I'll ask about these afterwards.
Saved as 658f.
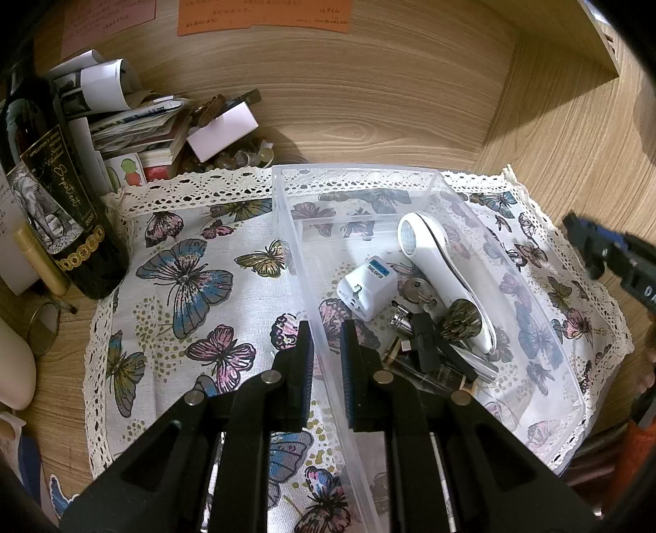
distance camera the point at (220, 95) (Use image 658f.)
205 mm
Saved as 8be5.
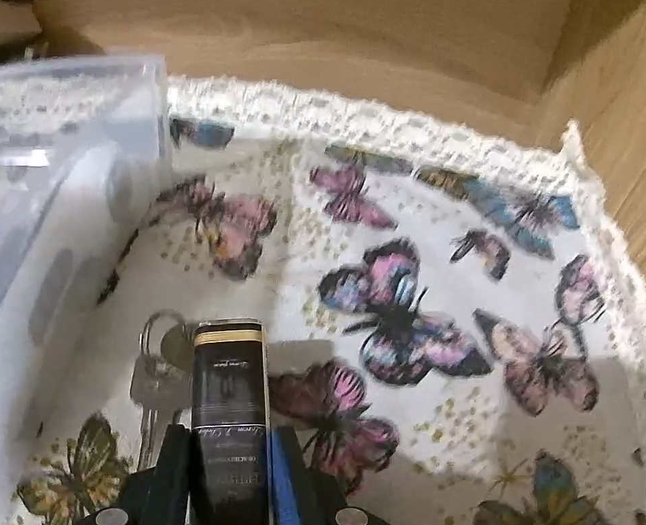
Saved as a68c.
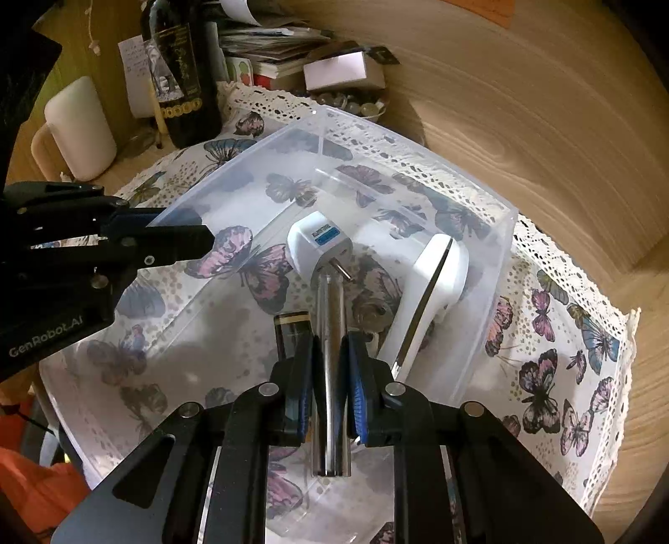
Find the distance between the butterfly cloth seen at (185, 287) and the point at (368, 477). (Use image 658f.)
194 mm
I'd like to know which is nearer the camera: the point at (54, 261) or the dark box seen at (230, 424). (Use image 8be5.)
the dark box seen at (230, 424)
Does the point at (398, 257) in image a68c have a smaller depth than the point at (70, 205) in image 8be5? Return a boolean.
false
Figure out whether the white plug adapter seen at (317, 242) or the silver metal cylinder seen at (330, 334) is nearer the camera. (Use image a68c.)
the silver metal cylinder
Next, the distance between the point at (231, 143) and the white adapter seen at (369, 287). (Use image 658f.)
214 mm
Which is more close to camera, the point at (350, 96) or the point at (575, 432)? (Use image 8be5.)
the point at (575, 432)
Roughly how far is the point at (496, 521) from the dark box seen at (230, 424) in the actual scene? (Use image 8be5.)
106 mm
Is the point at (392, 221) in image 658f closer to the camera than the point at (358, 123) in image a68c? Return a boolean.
false
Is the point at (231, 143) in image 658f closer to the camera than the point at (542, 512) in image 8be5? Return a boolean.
false
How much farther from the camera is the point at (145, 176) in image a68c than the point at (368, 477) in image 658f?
113 mm
